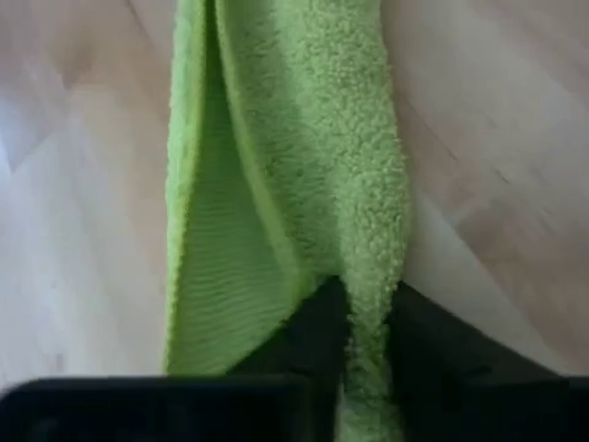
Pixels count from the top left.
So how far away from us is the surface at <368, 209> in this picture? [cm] 10
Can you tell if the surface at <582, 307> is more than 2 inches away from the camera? Yes.
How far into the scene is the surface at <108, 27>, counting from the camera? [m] 0.15
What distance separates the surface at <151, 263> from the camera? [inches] 5
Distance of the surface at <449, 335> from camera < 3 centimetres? No.
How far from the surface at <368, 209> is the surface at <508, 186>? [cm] 3
